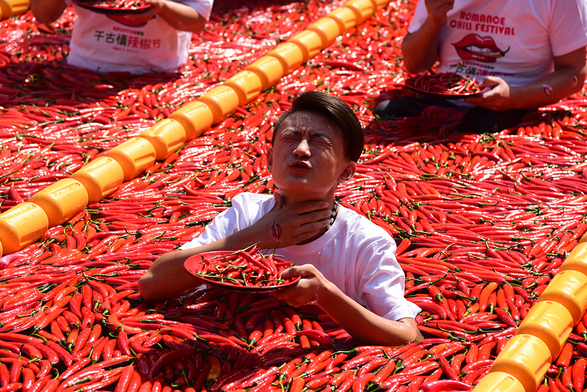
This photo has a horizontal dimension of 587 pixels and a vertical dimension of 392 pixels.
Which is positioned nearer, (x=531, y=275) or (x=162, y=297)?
(x=162, y=297)

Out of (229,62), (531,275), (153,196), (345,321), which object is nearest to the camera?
(345,321)

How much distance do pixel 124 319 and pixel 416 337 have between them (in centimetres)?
136

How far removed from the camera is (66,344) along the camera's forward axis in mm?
2883

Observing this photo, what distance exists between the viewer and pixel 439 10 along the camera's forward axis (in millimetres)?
5531

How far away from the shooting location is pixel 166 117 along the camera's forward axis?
18.7 feet

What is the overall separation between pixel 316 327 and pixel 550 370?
108 cm

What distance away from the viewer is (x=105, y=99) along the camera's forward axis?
19.7 ft

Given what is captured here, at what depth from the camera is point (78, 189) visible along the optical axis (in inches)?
170

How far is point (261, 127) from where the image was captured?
18.7 ft

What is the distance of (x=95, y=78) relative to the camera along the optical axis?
6320 millimetres

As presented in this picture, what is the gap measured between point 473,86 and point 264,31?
3479 millimetres

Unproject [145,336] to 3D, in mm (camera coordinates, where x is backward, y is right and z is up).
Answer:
(-2857, -667, -633)

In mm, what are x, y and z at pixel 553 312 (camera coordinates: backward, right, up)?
(-3096, 1268, -567)

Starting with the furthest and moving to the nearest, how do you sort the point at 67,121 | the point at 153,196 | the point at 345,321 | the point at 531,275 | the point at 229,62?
1. the point at 229,62
2. the point at 67,121
3. the point at 153,196
4. the point at 531,275
5. the point at 345,321

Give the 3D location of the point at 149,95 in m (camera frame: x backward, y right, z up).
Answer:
(-6.08, -1.37, 0.96)

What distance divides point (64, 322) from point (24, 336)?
0.63 ft

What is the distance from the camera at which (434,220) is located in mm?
4281

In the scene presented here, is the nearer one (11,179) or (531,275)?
(531,275)

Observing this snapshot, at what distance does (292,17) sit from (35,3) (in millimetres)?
3497

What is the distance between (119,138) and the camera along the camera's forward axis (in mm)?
5305

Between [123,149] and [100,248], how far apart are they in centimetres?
124

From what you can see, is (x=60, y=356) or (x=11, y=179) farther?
(x=11, y=179)
